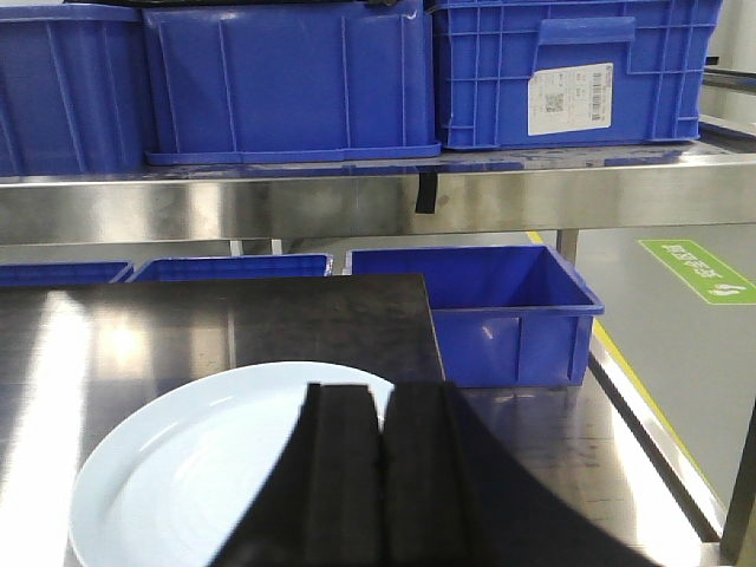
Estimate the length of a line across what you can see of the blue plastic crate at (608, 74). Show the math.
Actual size ≈ 31.9 cm
Edge pixels: (437, 74), (702, 74)
Size in pixels = 702 - 437 = 265 px
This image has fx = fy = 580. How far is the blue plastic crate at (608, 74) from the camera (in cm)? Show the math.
Distance from the camera = focal length × actual size / size in pixels = 580 × 31.9 / 265 = 69.8 cm
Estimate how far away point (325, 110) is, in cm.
71.1
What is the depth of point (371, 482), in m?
0.087
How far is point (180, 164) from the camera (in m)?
0.703
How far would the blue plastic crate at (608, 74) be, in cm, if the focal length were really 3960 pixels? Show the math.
Distance from the camera = focal length × actual size / size in pixels = 3960 × 31.9 / 265 = 476.7 cm
